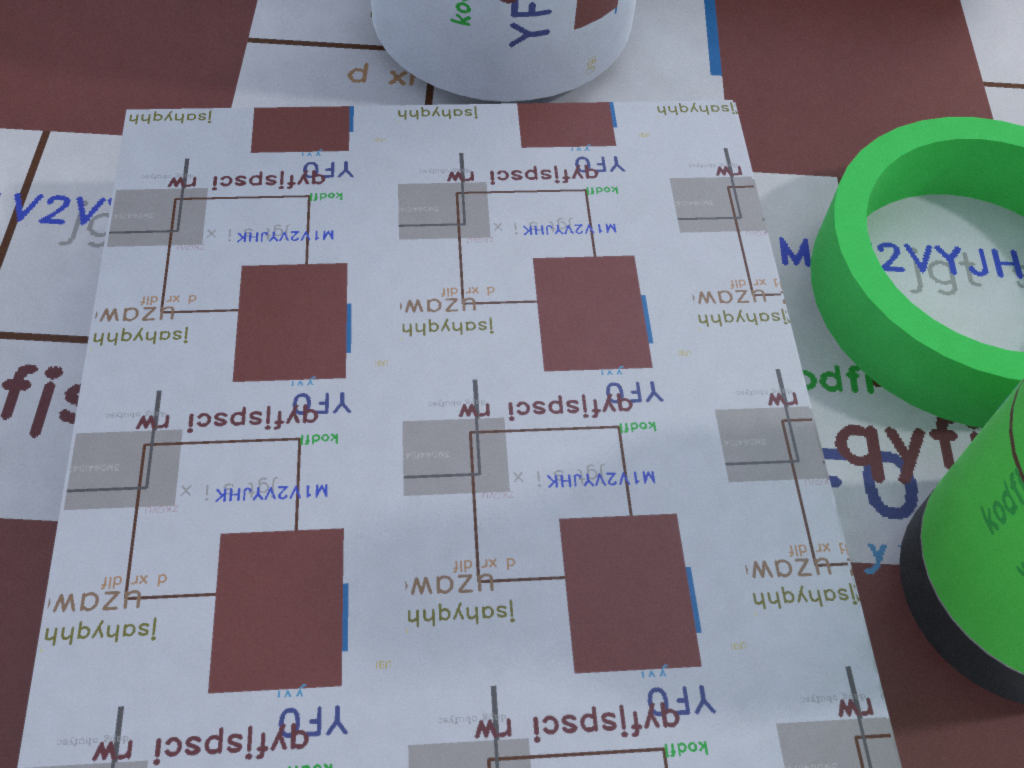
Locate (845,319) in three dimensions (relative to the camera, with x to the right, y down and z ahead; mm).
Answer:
(92, -18, 302)

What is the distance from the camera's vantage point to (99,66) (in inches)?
13.99

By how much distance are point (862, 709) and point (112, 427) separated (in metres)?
0.172

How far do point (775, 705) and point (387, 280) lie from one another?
13.4cm

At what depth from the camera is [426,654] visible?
0.222 metres

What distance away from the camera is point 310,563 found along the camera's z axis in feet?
0.761

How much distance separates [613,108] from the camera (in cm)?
30.9

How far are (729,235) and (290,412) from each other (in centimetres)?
12.1

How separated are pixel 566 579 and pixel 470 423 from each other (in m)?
0.043

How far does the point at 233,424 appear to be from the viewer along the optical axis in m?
0.249

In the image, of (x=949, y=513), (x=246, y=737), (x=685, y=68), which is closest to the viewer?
(x=246, y=737)

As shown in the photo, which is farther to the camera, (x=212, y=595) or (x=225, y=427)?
(x=225, y=427)

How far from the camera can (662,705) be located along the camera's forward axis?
21.9 centimetres

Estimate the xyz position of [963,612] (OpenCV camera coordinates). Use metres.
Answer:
(0.101, 0.051, 0.245)

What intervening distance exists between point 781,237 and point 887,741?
16.1cm

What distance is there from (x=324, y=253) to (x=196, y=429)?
0.187 ft

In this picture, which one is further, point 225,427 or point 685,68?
point 685,68

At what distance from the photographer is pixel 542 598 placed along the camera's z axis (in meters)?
0.230

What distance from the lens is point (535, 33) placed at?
0.325m

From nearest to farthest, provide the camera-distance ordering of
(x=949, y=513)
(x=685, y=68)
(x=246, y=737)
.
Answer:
(x=246, y=737) → (x=949, y=513) → (x=685, y=68)

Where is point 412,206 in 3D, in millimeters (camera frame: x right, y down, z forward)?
(-26, -46, 286)

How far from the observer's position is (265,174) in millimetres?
290
